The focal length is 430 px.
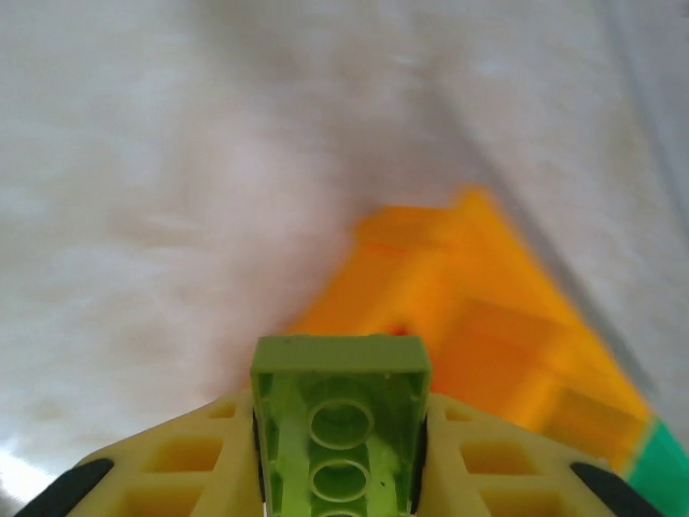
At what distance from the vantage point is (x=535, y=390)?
23.5 centimetres

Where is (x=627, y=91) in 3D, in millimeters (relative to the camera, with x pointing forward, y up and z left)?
(355, 145, -246)

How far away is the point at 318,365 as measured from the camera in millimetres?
71

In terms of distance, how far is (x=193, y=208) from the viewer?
0.215 m

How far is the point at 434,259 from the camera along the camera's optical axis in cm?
18.9

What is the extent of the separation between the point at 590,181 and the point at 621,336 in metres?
0.161

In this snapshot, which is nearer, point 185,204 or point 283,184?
point 185,204

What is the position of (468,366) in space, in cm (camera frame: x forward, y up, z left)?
(27.0, -6.7, -8.4)

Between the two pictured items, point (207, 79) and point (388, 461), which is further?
point (207, 79)

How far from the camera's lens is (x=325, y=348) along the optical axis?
0.076 metres

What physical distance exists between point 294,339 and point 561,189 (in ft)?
1.066

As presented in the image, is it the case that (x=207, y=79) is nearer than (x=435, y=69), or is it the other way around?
(x=207, y=79)

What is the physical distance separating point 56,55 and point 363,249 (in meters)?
0.173

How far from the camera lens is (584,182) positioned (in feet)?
1.136

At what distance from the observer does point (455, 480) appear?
0.200 feet

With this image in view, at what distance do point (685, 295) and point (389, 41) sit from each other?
42.4 centimetres

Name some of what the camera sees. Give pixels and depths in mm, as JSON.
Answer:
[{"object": "light green brick", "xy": [339, 425], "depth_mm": 77}, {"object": "pale marbled table", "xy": [162, 162], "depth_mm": 206}]

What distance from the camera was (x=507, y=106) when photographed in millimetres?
298
